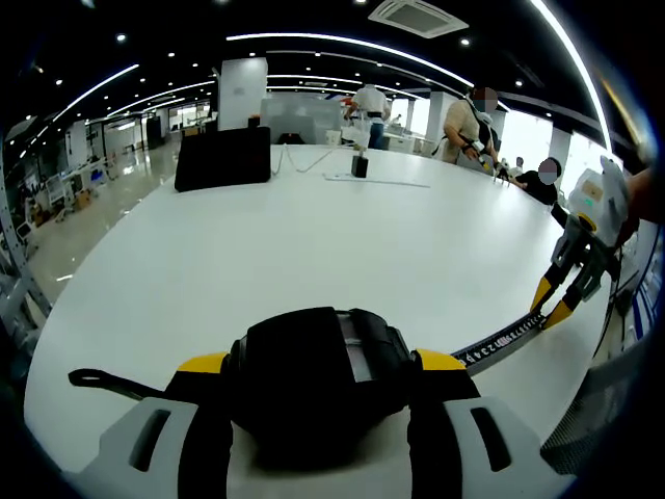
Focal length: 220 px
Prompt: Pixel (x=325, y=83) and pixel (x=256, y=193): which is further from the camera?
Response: pixel (x=325, y=83)

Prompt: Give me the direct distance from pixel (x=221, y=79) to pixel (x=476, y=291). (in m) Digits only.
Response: 5.761

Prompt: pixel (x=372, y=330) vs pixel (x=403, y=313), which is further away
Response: pixel (x=403, y=313)

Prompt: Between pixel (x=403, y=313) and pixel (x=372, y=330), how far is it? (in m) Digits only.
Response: 0.135

